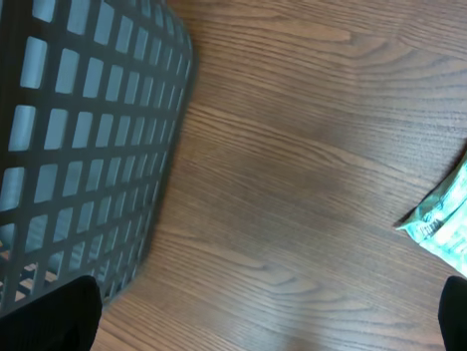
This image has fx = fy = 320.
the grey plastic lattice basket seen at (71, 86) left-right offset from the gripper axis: 0.119 m to the left.
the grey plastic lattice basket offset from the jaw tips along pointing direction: 0.133 m.
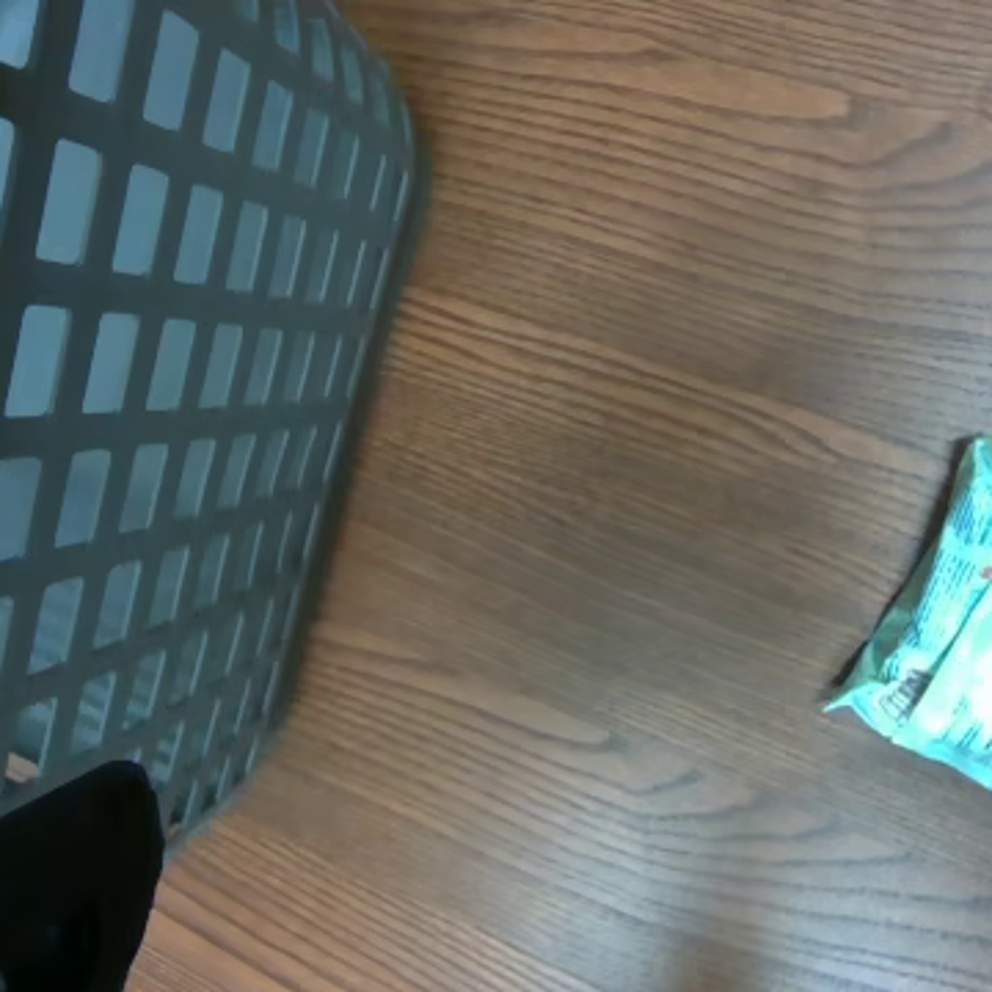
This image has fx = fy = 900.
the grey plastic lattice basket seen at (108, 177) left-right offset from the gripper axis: 0.113 m to the left.
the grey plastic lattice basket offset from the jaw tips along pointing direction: 0.141 m.
